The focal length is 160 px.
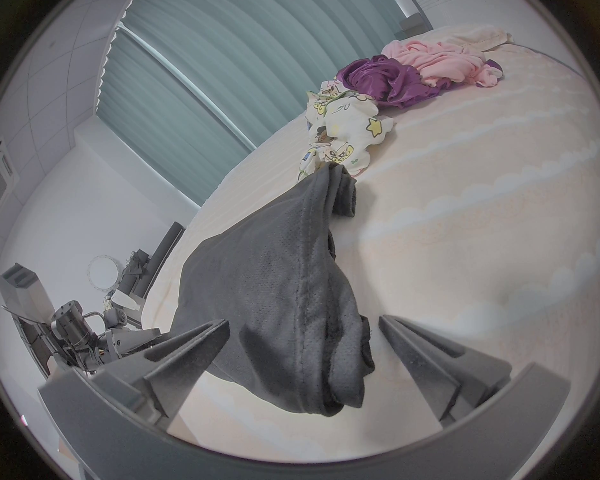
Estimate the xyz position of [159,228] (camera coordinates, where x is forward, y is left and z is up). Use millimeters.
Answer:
(1973, 2060, 174)

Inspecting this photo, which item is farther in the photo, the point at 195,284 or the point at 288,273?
the point at 195,284

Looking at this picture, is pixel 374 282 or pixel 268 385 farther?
pixel 374 282

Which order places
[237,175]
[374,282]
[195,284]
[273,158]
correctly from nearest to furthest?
[374,282] → [195,284] → [273,158] → [237,175]

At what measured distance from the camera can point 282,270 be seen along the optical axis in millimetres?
95

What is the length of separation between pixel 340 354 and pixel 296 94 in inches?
63.49

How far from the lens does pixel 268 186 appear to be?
345 millimetres

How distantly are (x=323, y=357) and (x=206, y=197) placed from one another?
268.5 cm

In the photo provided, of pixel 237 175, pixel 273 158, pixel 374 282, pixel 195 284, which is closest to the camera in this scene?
pixel 374 282

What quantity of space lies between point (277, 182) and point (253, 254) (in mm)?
245

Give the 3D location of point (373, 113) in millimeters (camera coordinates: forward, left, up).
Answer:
(175, -98, 168)

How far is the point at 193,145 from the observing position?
5.104ft

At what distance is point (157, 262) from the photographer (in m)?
1.784

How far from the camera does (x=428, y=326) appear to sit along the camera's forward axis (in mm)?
65

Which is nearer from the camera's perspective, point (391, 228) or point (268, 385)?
point (268, 385)

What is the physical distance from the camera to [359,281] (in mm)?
107

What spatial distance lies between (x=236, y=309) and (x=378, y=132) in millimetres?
217

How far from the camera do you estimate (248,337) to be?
0.089m

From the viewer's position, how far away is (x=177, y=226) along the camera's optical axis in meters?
2.126

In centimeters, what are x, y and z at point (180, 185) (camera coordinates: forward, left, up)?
(210.2, 182.0, 82.4)

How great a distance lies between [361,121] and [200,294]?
260mm

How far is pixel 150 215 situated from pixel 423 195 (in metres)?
2.891

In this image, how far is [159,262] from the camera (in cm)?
180.2
